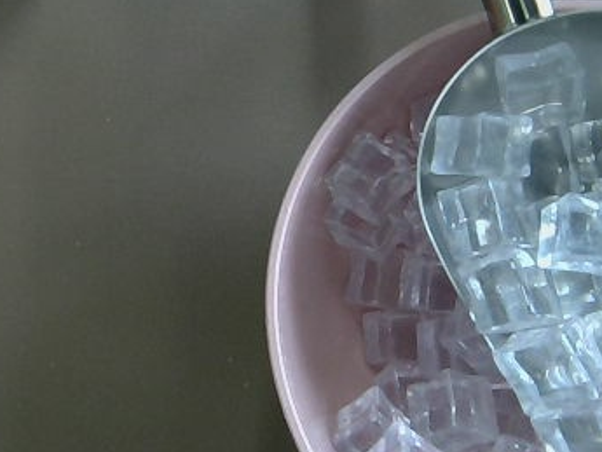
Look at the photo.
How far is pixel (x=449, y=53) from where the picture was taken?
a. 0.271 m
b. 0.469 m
a.
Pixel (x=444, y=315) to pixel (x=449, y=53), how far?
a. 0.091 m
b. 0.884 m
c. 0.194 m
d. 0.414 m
a.
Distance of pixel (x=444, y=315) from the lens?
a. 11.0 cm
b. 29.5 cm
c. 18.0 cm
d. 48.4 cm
b.
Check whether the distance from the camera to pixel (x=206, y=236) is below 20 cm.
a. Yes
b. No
b.
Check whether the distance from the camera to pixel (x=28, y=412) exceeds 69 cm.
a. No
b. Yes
a.
